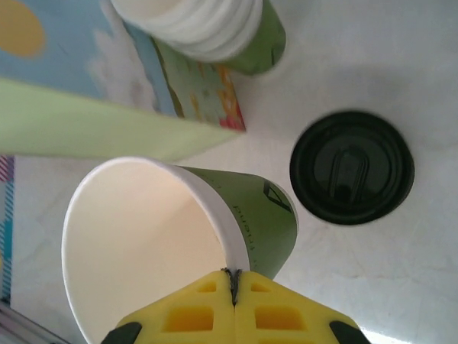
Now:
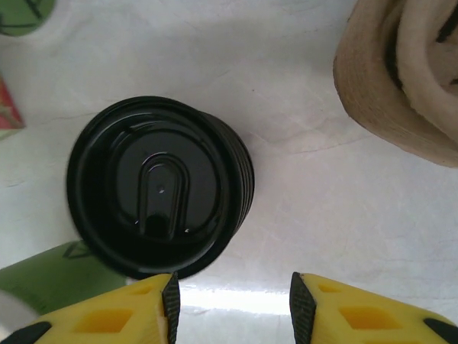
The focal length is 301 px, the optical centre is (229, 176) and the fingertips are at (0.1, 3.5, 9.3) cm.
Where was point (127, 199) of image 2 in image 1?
[321, 175]
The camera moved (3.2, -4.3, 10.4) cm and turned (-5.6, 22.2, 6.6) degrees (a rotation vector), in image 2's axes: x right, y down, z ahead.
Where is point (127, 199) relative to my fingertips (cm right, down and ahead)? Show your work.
Match in image 1: (321, 175)
Lens distortion: small
Without the rotation = (321, 175) rotated by (5.6, -22.2, -6.6) degrees = (200, 142)
Parallax in x = 200 - 127 = 73 px
Pixels from centre = 200 - 229 = -29 px
Depth = (focal length × move right - pixels from centre × move ahead) / parallax = (301 × 3.2 - (-29) × 10.4) / 73 = (963.2 - (-301.6)) / 73 = 1264.8 / 73 = 17.3 cm
Right of the camera = (x - centre x) × depth / focal length = (127 - 229) × 17.3 / 301 = -5.9 cm
Down from the camera = (y - centre y) × depth / focal length = (199 - 176) × 17.3 / 301 = 1.3 cm
Offset = (right, down, depth) - fingertips = (-5.9, 1.3, 17.3) - (0.1, 3.5, 9.3) = (-6.0, -2.2, 8.0) cm
Between the fingers? no
